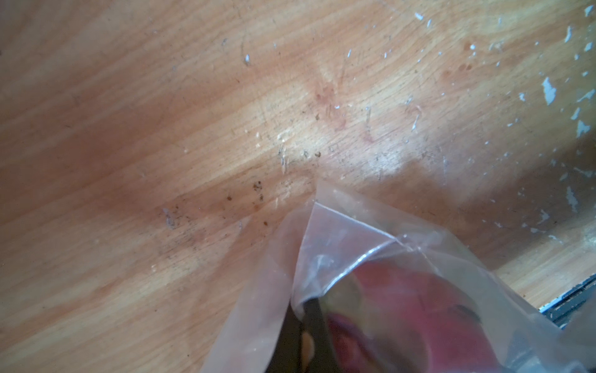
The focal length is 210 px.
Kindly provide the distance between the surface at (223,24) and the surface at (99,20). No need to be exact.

Around 0.05 meters

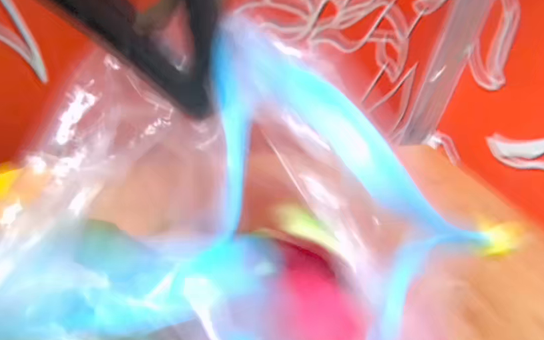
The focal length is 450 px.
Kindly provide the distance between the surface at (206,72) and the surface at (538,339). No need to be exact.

Around 0.40 meters

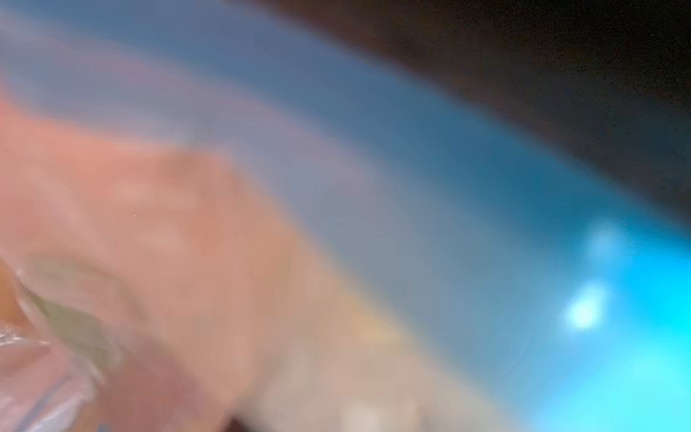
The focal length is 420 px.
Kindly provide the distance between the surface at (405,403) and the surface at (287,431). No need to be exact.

Around 0.09 meters

